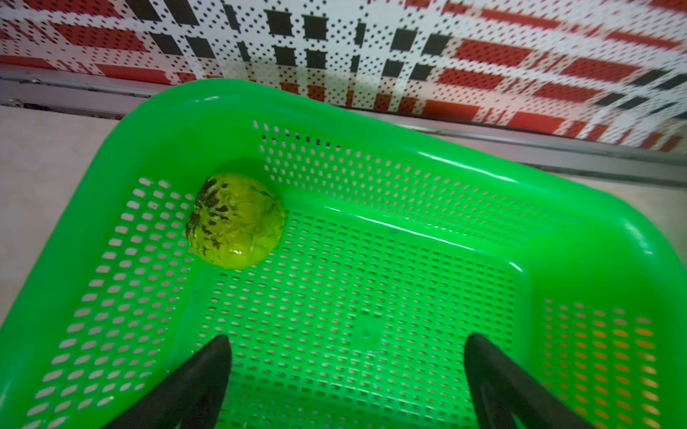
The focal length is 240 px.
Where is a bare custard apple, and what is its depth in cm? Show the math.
Location: (234, 220)
Endpoints: (220, 266), (253, 179)
Size in the image = √((253 - 220)² + (266 - 179)²) = 93 px
Actual size ≈ 6.3 cm
Distance = focal length · actual size / size in the image = 240 · 6.3 / 93 = 16.3 cm
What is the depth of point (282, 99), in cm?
14.9
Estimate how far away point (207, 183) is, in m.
0.171
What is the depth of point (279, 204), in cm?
19.7
